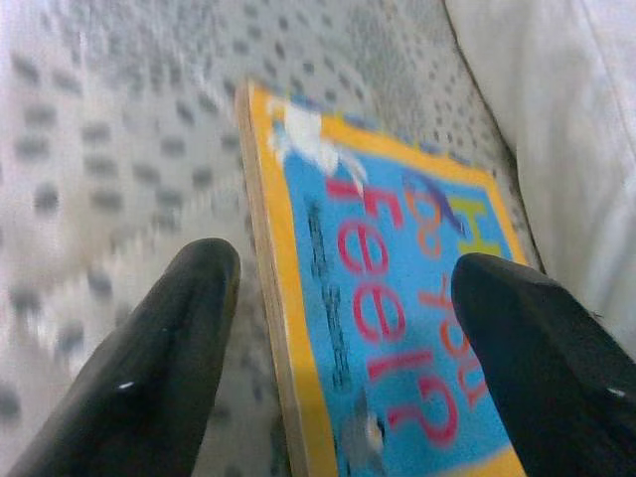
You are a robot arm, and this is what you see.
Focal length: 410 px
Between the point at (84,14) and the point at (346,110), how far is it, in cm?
10.7 centimeters.
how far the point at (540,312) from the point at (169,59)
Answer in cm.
14.4 centimeters.
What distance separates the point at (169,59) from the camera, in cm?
14.7 centimeters.
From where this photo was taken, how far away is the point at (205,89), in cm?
14.9 centimeters.
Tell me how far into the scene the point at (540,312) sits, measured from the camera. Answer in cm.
6.9 centimeters.
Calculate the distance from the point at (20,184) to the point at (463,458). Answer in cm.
16.0 centimeters.
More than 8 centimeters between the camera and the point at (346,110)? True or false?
True.
